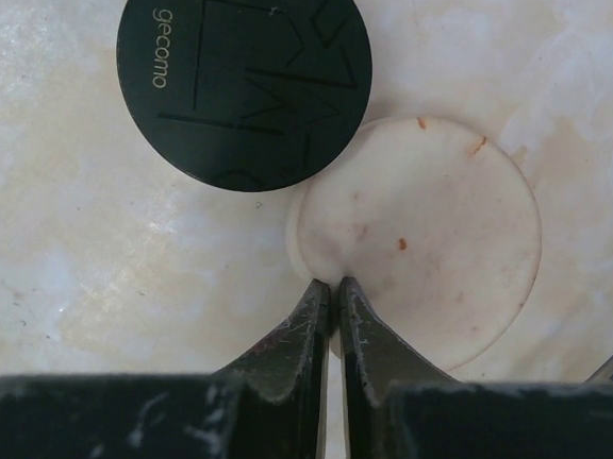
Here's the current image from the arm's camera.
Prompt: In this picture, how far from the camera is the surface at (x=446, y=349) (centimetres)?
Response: Around 15.6cm.

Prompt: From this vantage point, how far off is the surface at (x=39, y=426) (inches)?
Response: Around 1.3in.

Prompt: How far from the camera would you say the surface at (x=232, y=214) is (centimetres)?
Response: Around 14.9cm.

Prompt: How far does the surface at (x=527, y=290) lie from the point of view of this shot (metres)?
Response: Around 0.153m.

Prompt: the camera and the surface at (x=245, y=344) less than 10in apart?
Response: Yes.

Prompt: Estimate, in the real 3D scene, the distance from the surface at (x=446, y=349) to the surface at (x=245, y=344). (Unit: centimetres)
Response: Around 6.9cm.

